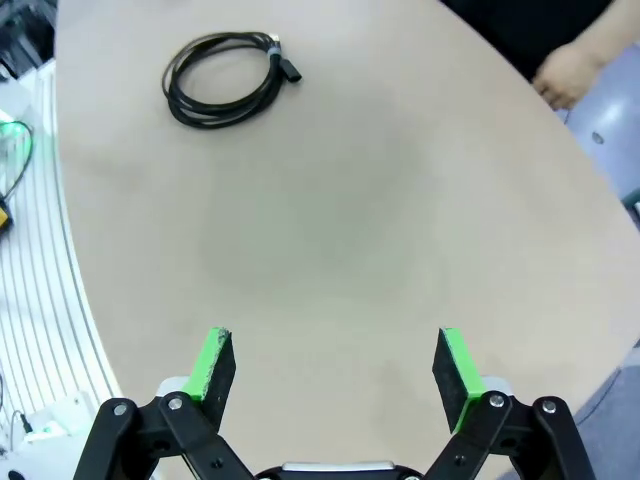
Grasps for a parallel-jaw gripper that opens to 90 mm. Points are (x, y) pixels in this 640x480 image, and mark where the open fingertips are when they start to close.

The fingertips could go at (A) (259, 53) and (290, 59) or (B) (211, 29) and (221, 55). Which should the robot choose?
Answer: B

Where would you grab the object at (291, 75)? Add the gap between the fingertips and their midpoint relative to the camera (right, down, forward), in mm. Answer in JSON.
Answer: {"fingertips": [[258, 61], [290, 51]], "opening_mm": 42, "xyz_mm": [-57, -243, 409]}

